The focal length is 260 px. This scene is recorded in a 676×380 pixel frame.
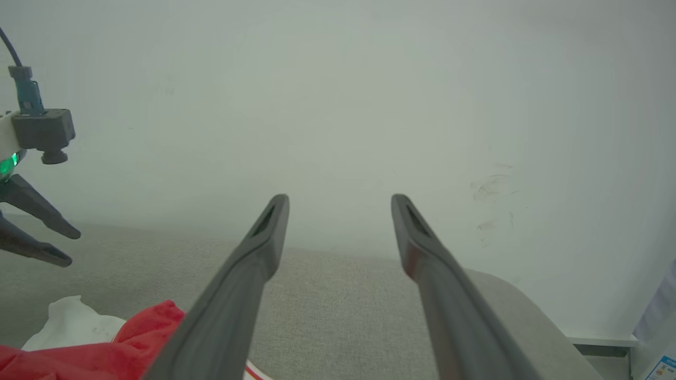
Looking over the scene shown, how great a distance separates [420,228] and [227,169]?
594 mm

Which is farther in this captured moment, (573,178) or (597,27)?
(573,178)

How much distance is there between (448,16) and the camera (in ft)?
1.60

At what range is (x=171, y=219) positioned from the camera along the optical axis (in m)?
0.66

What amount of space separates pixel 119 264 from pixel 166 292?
11.1 centimetres

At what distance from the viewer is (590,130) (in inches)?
20.73

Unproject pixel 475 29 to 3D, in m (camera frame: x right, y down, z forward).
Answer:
(0.272, -0.309, 0.491)

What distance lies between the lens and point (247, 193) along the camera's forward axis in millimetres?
619

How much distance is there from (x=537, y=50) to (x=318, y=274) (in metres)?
0.60

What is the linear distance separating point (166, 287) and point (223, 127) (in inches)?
14.51

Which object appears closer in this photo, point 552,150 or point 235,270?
point 235,270

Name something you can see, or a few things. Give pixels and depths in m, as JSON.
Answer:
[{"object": "pale wall", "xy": [369, 105], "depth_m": 0.543}]

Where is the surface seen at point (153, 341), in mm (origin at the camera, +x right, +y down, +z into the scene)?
(-162, 137, 219)

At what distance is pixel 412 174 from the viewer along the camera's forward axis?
0.58 metres

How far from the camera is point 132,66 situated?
1.801ft

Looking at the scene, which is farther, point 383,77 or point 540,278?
point 540,278

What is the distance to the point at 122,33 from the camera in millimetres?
529

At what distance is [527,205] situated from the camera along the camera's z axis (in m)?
0.58
